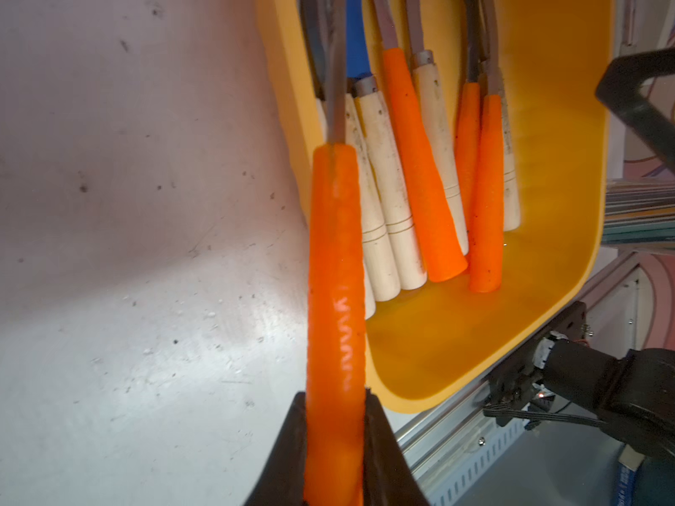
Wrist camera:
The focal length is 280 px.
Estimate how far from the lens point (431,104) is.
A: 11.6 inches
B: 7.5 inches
B: 7.5 inches

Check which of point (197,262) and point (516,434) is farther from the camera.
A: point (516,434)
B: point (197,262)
A: point (516,434)

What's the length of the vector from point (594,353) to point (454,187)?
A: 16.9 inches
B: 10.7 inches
B: 10.7 inches

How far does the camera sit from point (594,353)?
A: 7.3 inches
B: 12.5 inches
B: 12.5 inches

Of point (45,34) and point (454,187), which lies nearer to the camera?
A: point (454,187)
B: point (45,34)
B: point (45,34)

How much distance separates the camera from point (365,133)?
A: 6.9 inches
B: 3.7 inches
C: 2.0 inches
A: 6.9 inches

